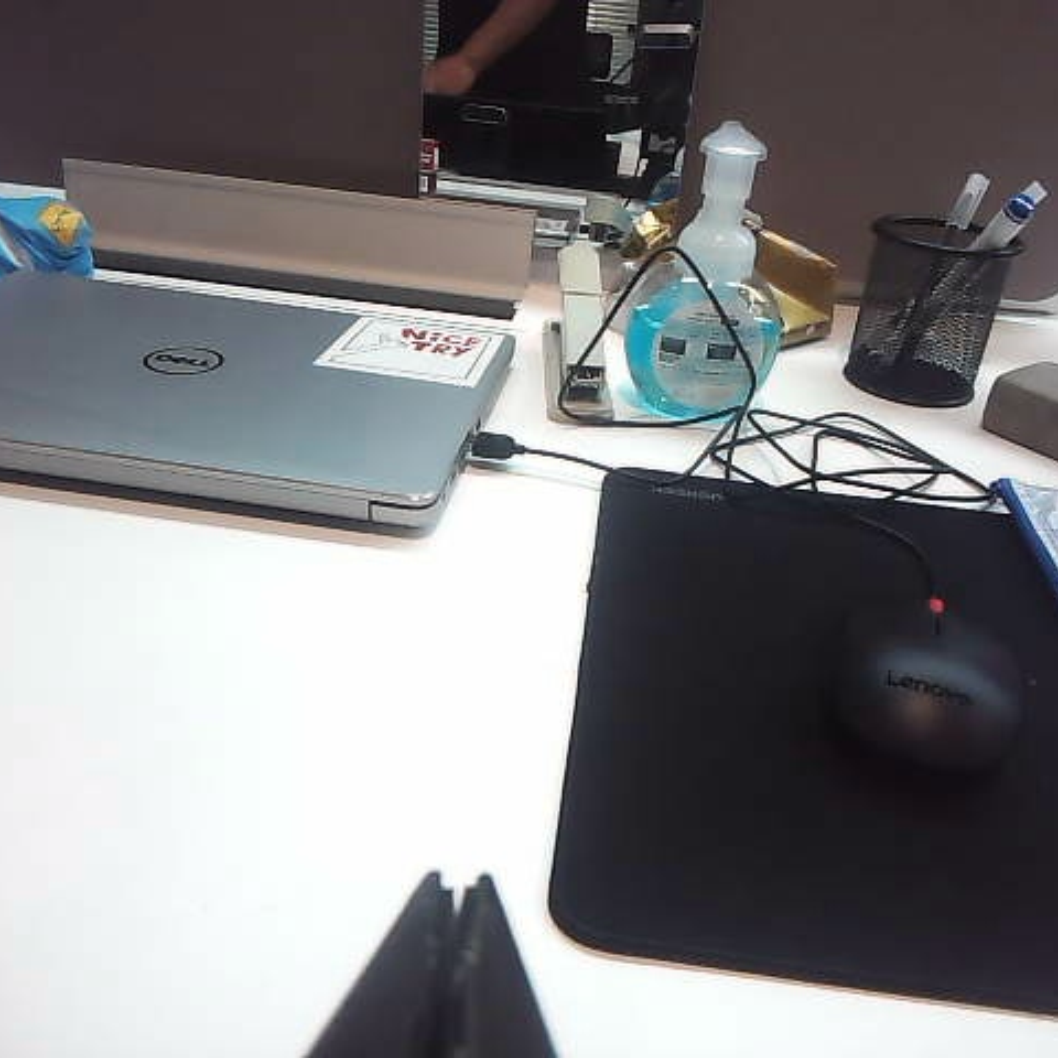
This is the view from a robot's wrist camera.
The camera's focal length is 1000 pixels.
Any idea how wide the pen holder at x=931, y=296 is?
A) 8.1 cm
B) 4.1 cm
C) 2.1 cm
A
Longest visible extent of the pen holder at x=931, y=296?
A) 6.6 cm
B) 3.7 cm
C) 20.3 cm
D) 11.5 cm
D
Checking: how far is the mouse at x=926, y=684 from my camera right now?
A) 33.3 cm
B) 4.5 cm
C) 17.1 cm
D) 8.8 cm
A
